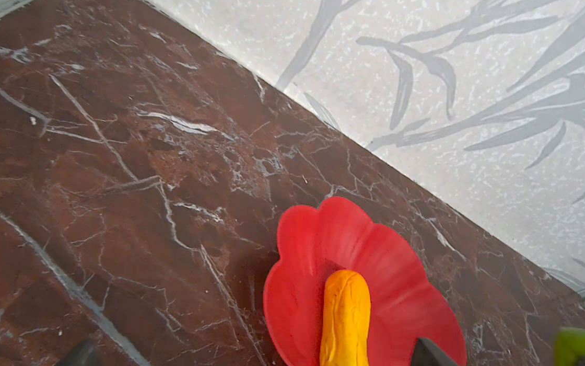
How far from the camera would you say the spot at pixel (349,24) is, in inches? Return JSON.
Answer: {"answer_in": 21.5}
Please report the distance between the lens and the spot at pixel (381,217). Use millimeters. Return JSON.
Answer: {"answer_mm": 557}
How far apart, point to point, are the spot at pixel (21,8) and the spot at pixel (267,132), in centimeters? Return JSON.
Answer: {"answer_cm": 32.8}
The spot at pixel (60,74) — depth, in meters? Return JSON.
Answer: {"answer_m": 0.344}
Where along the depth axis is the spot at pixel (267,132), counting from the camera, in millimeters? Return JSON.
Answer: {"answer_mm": 502}
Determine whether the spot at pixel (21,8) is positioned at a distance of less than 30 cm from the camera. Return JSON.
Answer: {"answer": false}
